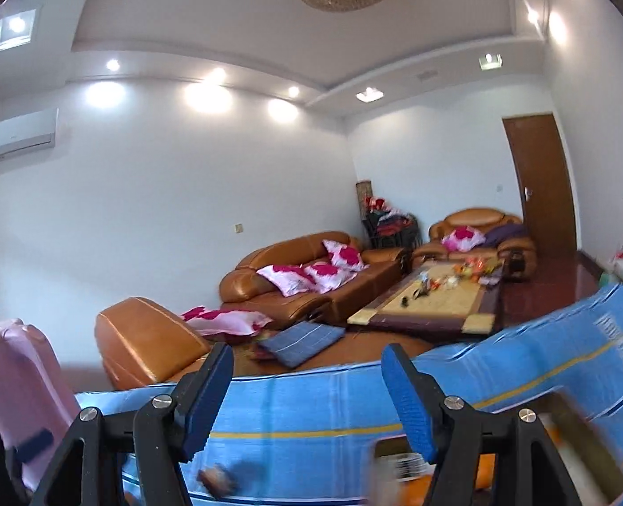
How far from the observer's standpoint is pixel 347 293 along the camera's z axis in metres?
2.25

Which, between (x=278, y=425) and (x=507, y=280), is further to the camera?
(x=507, y=280)

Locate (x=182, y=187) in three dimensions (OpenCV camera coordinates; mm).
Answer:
(-1180, -627, 2266)

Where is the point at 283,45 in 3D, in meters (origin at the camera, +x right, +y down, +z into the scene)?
(-0.280, -2.242, 2.301)

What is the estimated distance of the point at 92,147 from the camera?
63.30 inches

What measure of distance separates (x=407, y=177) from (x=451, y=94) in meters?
1.61

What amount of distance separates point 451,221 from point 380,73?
7.298 ft

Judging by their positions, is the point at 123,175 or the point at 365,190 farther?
the point at 365,190

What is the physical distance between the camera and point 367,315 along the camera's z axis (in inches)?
57.70

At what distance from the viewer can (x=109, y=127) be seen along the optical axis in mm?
1724

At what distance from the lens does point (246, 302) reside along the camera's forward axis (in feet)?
7.10

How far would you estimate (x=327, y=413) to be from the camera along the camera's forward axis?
24.4 centimetres

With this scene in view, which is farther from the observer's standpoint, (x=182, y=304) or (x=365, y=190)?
(x=365, y=190)

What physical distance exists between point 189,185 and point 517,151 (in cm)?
423.0

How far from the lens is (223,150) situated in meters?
2.63

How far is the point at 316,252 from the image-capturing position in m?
3.05

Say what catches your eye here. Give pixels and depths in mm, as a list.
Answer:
- cloth [303, 414]: 247 mm
- small dark fruit [216, 478]: 177 mm

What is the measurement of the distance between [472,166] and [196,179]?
3638 millimetres
